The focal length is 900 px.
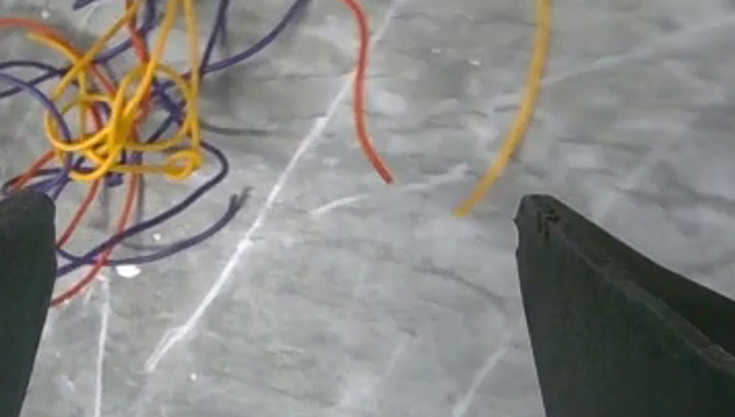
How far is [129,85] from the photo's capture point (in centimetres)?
25.9

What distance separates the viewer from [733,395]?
0.075m

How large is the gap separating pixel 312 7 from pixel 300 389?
112 millimetres

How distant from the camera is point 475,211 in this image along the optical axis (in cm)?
24.4

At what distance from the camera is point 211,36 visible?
0.820ft

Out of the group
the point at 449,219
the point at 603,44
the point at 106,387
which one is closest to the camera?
the point at 603,44

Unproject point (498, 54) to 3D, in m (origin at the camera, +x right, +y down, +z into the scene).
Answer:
(0.034, -0.040, 0.231)

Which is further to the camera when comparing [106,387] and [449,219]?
[106,387]

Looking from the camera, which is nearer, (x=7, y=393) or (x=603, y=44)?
(x=7, y=393)

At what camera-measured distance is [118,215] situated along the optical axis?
272 millimetres

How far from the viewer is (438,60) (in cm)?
23.5

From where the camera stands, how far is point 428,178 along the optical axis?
0.802 feet

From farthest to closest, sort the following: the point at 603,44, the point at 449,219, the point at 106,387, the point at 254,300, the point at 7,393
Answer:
the point at 106,387 > the point at 254,300 > the point at 449,219 > the point at 603,44 > the point at 7,393

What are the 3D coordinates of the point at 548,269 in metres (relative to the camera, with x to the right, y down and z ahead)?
(0.025, 0.008, 0.130)

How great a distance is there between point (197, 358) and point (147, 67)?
9.0 cm

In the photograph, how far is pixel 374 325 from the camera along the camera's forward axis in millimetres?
259

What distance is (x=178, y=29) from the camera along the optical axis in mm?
252

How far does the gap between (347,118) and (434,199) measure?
32mm

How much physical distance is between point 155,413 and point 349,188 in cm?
9.9

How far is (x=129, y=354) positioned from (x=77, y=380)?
23 millimetres

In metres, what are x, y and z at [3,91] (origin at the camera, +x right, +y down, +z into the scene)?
(-0.115, -0.036, 0.272)

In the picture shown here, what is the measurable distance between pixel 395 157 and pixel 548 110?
43mm

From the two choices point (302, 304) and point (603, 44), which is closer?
point (603, 44)
